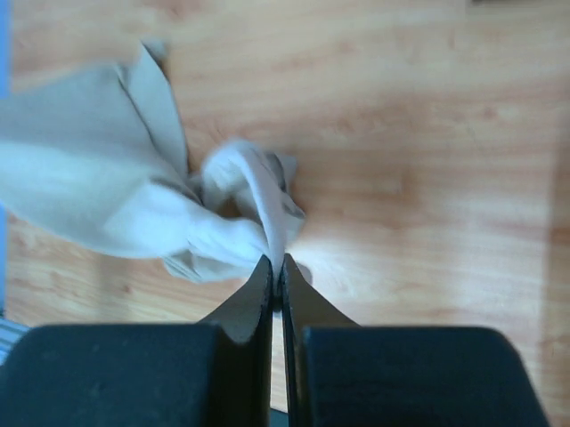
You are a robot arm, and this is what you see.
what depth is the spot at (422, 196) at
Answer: About 37.1 cm
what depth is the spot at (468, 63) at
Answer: About 35.0 cm
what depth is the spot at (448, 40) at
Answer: About 35.7 cm
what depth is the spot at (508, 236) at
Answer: About 33.8 cm
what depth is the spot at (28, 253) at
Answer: About 67.6 cm
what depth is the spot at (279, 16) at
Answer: About 43.9 cm
